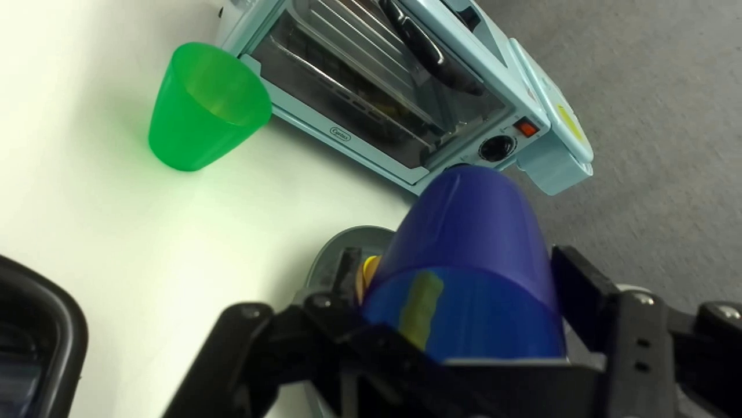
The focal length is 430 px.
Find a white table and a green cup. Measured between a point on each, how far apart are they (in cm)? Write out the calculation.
White table: at (191, 244), depth ≈ 31.7 cm
Green cup: at (199, 116), depth ≈ 29.9 cm
Difference in the image plane ≈ 9.2 cm
Depth difference = 31.7 - 29.9 = 1.8 cm
Distance = √(difference in the image plane² + depth difference²) = √(9.2² + 1.8²) = 9.4 cm
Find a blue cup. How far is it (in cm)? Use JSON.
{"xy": [469, 220], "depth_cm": 14.9}
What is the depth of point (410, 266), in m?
0.134
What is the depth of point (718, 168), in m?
0.811
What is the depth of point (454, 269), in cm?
12.8
